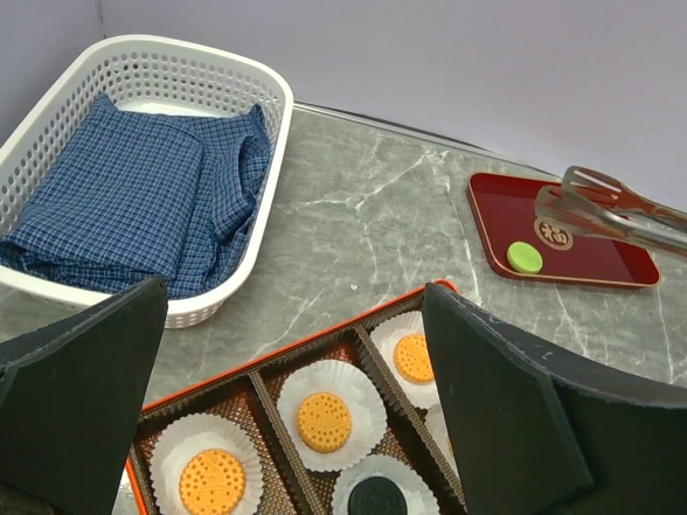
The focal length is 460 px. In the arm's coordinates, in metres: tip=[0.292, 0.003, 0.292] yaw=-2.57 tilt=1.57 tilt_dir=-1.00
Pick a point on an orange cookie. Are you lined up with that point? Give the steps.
Orange cookie: at (213, 479)
Where the gripper would land if it went straight down: (230, 473)
Offset right in the picture: about -0.013 m
Offset up in the picture: about -0.005 m
Picture right, in the arm's axes = (cos(yaw), sin(yaw)) = (cos(-2.57), sin(-2.57)) = (-0.841, -0.541)
Picture up, in the arm's axes = (-sin(yaw), cos(yaw)) = (0.541, -0.841)
Move = offset right * picture right + offset up * picture up = -0.013 * (-0.841, -0.541) + (-0.005) * (0.541, -0.841) = (0.008, 0.011) m
Target = tip + move = (0.292, 0.003) + (0.008, 0.011) = (0.300, 0.014) m
Length of the move = sqrt(0.008^2 + 0.011^2) = 0.014 m
Lined up (within 0.02 m)? 0.014 < 0.02, so yes
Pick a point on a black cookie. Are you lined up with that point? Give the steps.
Black cookie: at (376, 494)
Where the gripper would land if it went straight down: (230, 473)
Offset right in the picture: about 0.116 m
Offset up in the picture: about -0.009 m
Picture right, in the arm's axes = (cos(yaw), sin(yaw)) = (cos(-2.57), sin(-2.57)) = (-0.841, -0.541)
Picture up, in the arm's axes = (-sin(yaw), cos(yaw)) = (0.541, -0.841)
Move = offset right * picture right + offset up * picture up = 0.116 * (-0.841, -0.541) + (-0.009) * (0.541, -0.841) = (-0.102, -0.055) m
Target = tip + move = (0.292, 0.003) + (-0.102, -0.055) = (0.190, -0.052) m
Length of the move = sqrt((-0.102)^2 + (-0.055)^2) = 0.116 m
Lined up (within 0.02 m)? 0.116 >= 0.02, so no
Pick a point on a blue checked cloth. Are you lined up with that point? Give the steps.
Blue checked cloth: at (147, 194)
Where the gripper would land if it went straight down: (230, 473)
Offset right in the picture: about -0.114 m
Offset up in the picture: about 0.237 m
Picture right, in the arm's axes = (cos(yaw), sin(yaw)) = (cos(-2.57), sin(-2.57)) = (-0.841, -0.541)
Picture up, in the arm's axes = (-sin(yaw), cos(yaw)) = (0.541, -0.841)
Move = offset right * picture right + offset up * picture up = -0.114 * (-0.841, -0.541) + 0.237 * (0.541, -0.841) = (0.224, -0.138) m
Target = tip + move = (0.292, 0.003) + (0.224, -0.138) = (0.516, -0.135) m
Length of the move = sqrt(0.224^2 + (-0.138)^2) = 0.263 m
Lined up (within 0.02 m)? 0.263 >= 0.02, so no
